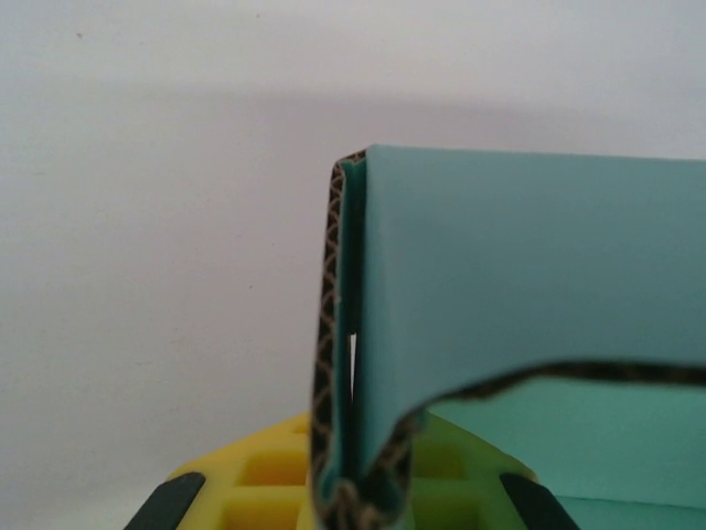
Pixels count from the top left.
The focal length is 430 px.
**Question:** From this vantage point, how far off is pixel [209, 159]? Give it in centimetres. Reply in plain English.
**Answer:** The depth is 17.6 cm.

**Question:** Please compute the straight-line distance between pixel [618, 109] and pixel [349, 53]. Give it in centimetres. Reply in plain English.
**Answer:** Just about 19.1 cm.

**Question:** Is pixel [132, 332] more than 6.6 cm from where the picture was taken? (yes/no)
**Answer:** Yes

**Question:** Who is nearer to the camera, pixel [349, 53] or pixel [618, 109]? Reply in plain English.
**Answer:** It's pixel [349, 53].

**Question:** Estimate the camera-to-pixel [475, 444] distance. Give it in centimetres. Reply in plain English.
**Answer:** About 7.1 cm from the camera.

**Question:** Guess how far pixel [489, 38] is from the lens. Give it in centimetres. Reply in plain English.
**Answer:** Approximately 26.7 cm.

